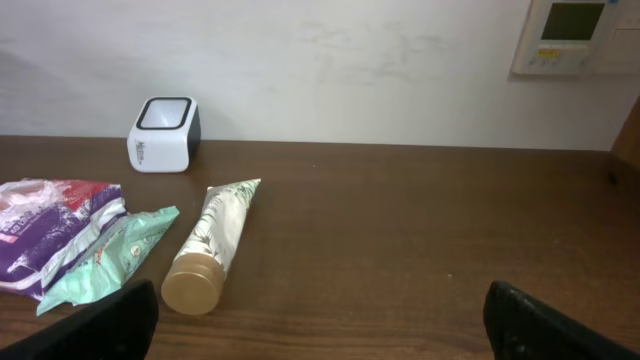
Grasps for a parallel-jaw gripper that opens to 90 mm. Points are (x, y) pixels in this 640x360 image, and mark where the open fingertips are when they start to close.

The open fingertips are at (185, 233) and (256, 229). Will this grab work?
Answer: Yes

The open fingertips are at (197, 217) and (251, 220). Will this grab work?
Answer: Yes

